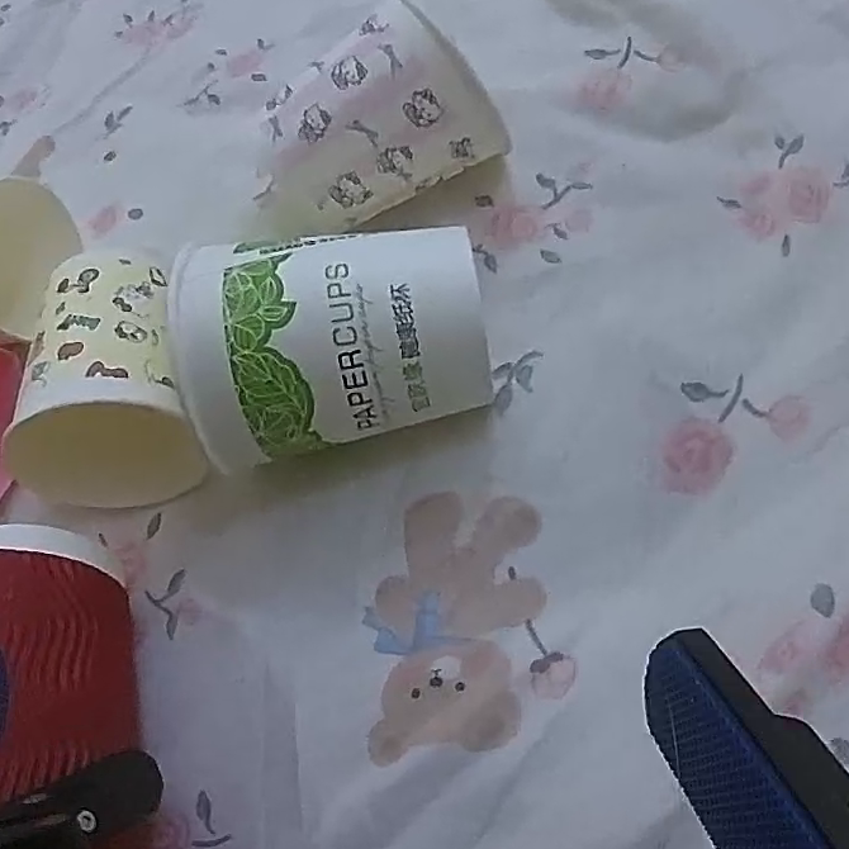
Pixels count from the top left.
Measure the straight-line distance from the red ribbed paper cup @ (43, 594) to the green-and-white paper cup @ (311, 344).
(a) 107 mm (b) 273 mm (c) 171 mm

(a)

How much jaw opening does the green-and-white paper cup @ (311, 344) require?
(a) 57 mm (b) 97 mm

(a)

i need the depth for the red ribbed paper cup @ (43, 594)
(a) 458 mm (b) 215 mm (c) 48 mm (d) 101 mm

(b)

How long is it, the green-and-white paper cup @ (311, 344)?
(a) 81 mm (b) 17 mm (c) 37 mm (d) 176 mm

(a)

